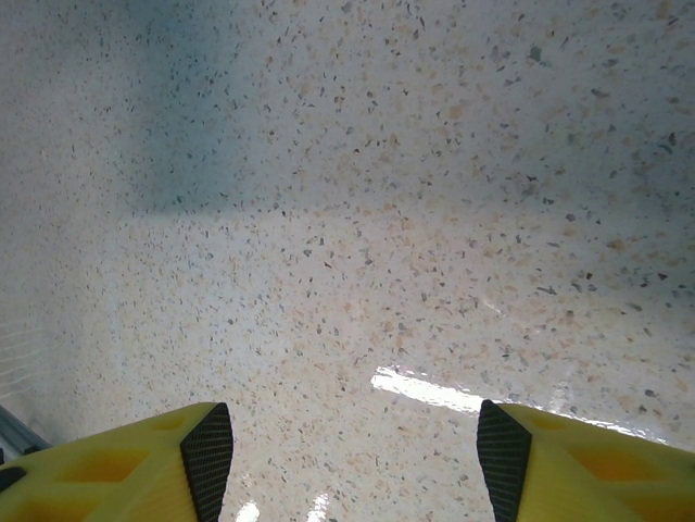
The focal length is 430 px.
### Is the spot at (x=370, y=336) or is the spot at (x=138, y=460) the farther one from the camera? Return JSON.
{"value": "spot at (x=370, y=336)"}

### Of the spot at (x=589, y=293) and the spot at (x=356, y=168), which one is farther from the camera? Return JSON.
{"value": "spot at (x=356, y=168)"}

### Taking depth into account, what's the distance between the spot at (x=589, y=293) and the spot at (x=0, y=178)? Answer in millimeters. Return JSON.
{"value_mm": 516}

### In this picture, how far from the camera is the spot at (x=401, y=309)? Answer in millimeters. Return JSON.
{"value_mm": 161}

